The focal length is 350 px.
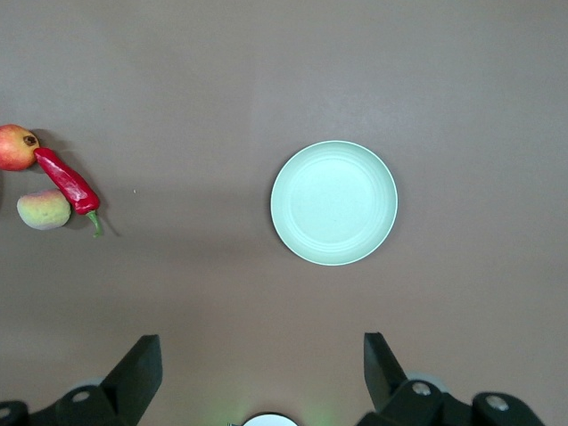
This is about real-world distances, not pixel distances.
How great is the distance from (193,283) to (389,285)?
0.38m

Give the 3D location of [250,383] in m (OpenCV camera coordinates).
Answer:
(-0.070, 0.351, 0.704)

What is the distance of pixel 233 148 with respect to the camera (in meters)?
0.62

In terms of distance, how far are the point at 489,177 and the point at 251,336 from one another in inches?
21.17

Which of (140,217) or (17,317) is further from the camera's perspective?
(17,317)

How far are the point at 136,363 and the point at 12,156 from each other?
0.62 m

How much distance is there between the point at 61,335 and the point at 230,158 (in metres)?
0.50

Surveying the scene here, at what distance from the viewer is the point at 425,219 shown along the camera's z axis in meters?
0.63

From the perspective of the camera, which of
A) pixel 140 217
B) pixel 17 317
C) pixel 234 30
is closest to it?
pixel 234 30

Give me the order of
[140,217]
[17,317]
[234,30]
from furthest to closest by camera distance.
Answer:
1. [17,317]
2. [140,217]
3. [234,30]

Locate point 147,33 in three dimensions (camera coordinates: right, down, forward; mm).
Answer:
(-232, -306, 585)

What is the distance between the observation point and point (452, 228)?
2.078 ft

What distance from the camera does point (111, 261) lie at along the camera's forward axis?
66.3 centimetres

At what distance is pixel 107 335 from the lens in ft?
2.27

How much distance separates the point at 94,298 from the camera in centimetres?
67.8

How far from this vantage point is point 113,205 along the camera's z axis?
2.107 ft

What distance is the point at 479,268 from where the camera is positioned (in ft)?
2.12

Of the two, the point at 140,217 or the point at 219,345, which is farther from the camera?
the point at 219,345

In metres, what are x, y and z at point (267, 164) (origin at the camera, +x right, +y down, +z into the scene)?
(-0.030, -0.087, 0.621)

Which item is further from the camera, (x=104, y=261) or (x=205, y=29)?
(x=104, y=261)

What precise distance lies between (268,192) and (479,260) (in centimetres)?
41.5

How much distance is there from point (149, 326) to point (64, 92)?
0.46 metres

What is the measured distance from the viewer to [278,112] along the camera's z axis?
60.4 centimetres
